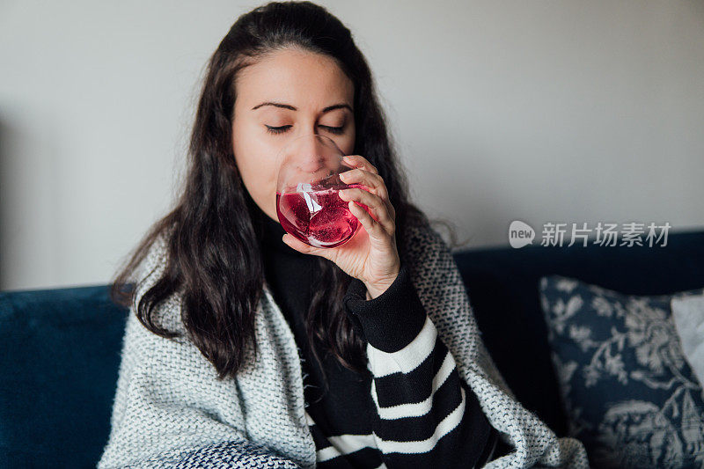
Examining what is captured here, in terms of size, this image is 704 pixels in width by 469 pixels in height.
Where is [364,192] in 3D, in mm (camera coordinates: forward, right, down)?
(805, 18, -60)

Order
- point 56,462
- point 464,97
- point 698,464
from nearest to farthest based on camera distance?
1. point 56,462
2. point 698,464
3. point 464,97

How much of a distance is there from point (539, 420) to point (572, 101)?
1.31 meters

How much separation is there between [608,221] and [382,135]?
1.27 meters

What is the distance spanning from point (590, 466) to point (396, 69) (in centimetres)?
118

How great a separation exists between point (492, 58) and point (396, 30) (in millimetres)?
354

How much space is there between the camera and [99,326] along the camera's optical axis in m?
1.16

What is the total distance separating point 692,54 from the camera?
2.19 m

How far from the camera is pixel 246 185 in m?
1.08

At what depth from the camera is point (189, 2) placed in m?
1.47

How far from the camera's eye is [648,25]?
6.92ft

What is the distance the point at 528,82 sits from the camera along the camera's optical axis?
75.6 inches

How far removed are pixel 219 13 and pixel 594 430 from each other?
1.39 meters

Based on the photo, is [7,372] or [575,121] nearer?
[7,372]

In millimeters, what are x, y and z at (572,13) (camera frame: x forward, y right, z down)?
(1973, 765, -766)

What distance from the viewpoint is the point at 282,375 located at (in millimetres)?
1034

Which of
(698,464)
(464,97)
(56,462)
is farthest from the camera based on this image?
(464,97)

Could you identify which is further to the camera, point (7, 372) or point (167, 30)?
point (167, 30)

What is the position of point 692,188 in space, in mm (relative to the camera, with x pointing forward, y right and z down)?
(2273, 1360, -183)

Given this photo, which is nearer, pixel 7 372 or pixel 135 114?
pixel 7 372

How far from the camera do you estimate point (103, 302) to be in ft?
3.90

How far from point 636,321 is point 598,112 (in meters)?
0.97

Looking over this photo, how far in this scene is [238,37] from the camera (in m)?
1.08
